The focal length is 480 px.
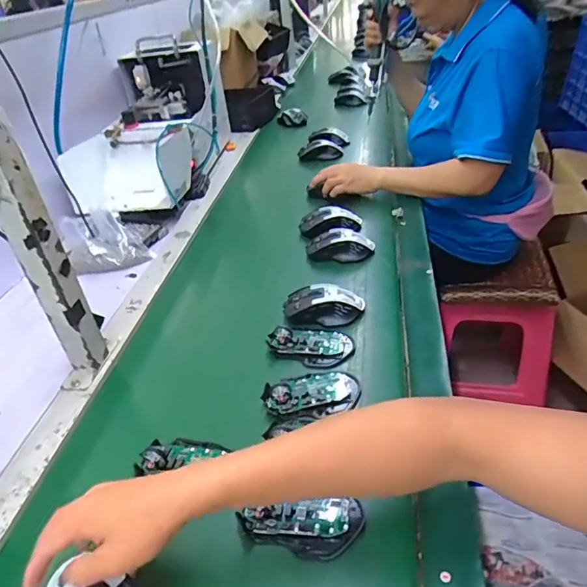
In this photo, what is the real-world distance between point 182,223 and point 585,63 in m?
1.902

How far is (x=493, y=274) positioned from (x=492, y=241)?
4.36 inches

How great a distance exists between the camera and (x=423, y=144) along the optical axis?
1017mm

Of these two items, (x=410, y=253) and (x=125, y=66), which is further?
(x=125, y=66)

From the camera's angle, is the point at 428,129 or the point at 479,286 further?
the point at 479,286

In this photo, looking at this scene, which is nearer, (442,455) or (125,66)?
(442,455)

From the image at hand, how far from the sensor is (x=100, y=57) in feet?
3.739

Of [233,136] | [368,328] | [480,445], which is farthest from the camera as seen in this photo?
[233,136]

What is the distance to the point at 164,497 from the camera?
0.363m

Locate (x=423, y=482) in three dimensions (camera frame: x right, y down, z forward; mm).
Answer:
(104, 151, 385)

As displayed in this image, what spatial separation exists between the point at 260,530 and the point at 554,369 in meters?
1.121

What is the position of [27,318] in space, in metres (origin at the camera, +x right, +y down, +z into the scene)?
(-0.447, 0.042, 0.807)

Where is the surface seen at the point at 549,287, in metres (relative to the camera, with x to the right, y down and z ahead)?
(0.567, -0.014, 1.066)

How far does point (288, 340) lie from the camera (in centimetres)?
65.5

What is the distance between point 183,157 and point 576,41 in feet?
5.522

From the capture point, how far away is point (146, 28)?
1.358 meters

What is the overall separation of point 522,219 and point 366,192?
353mm

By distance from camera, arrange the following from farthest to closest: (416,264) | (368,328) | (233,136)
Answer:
(233,136), (416,264), (368,328)

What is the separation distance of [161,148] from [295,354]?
54.3 cm

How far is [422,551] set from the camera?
0.427 meters

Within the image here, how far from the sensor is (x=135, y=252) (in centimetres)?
90.6

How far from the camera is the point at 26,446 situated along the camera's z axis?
57.0 centimetres

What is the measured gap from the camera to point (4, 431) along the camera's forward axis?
1.957ft
